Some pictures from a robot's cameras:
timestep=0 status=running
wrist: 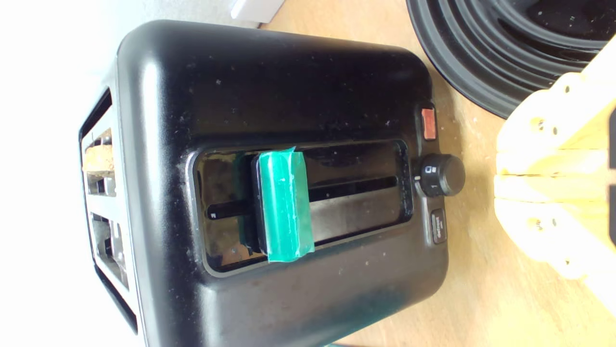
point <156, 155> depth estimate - 18 cm
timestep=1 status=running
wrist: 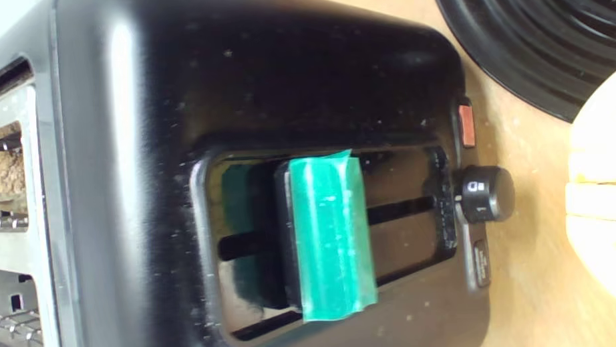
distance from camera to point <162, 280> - 16 cm
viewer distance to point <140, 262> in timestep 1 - 16 cm
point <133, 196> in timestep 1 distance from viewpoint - 16 cm
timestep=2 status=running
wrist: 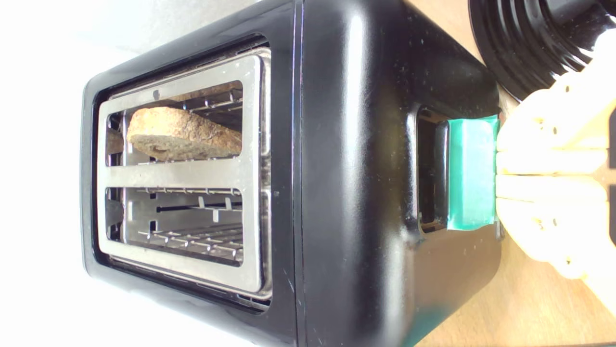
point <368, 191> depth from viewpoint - 17 cm
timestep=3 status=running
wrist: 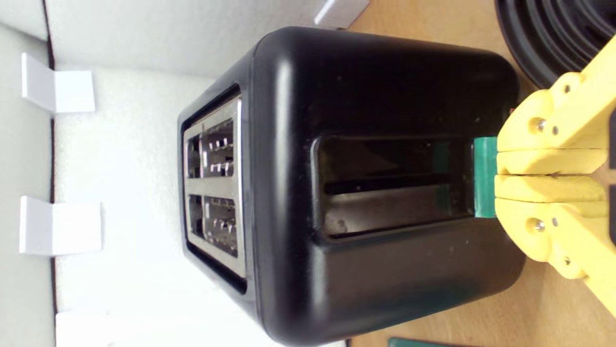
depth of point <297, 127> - 22 cm
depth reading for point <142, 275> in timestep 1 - 16 cm
